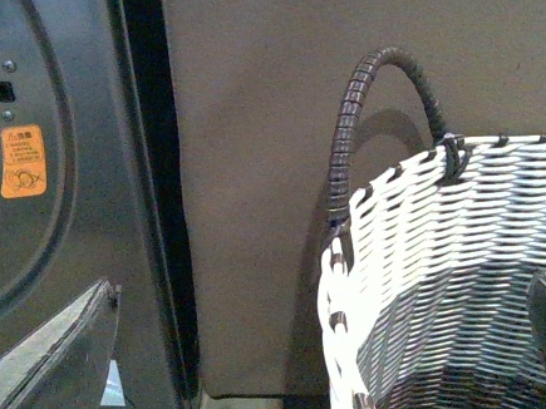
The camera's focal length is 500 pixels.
**Question:** whether the spot at pixel (444, 221) is farther from the viewer than the spot at pixel (26, 225)
Answer in JSON.
**Answer:** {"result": false}

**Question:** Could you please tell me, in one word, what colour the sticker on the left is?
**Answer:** Orange

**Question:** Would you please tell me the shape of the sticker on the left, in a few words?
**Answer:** Roughly an upright rectangle

**Question:** Of the spot at pixel (131, 395) and the spot at pixel (485, 272), which lies nearer to the camera? Answer in JSON.
**Answer:** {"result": "spot at pixel (485, 272)"}

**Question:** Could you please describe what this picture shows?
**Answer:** A white woven basket with a dark handle stands in front of a plain brownish-grey surface, beside a grey metallic panel on the left.

**Question:** The white woven basket at pixel (457, 232) is it farther from camera than the spot at pixel (216, 286)? Answer in JSON.
**Answer:** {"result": false}

**Question:** The spot at pixel (6, 203) — depth (millimeters)? Answer in JSON.
**Answer:** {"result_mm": 357}

